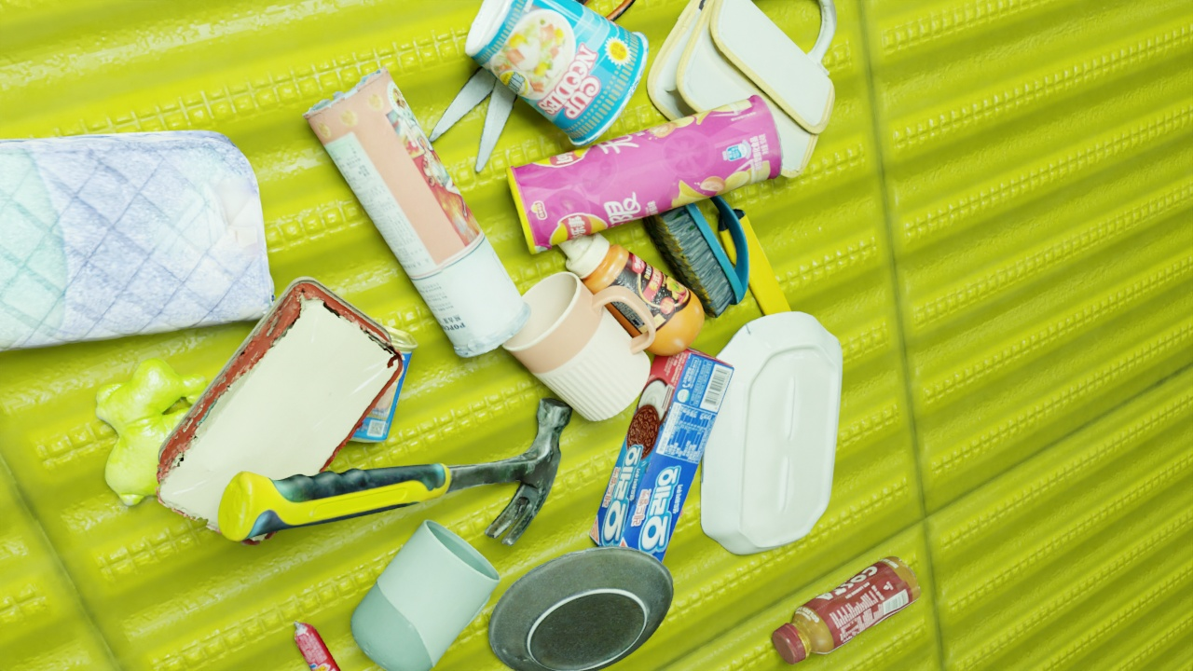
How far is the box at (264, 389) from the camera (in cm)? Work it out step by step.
Edge pixels: (359, 311), (193, 519)
Real span parallel to the image plane ≈ 17.9 cm
Span in the image = sqrt((359 - 193)^2 + (519 - 311)^2) = 266 px
Focal length ≈ 860 px
Distance from the camera = focal length * real span / span in the image = 860 * 17.9 / 266 = 57.9 cm
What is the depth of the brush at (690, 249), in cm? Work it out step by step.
Edge pixels: (681, 206), (740, 302)
Real span parallel to the image plane ≈ 10.1 cm
Span in the image = sqrt((740 - 681)^2 + (302 - 206)^2) = 113 px
Distance from the camera = focal length * real span / span in the image = 860 * 10.1 / 113 = 76.9 cm
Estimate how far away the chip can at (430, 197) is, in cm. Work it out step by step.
Edge pixels: (343, 92), (505, 341)
Real span parallel to the image plane ≈ 22.5 cm
Span in the image = sqrt((505 - 343)^2 + (341 - 92)^2) = 297 px
Distance from the camera = focal length * real span / span in the image = 860 * 22.5 / 297 = 65.2 cm
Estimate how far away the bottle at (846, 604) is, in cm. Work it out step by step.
Edge pixels: (777, 652), (912, 571)
Real span parallel to the image plane ≈ 17.6 cm
Span in the image = sqrt((912 - 777)^2 + (652 - 571)^2) = 157 px
Distance from the camera = focal length * real span / span in the image = 860 * 17.6 / 157 = 96.4 cm
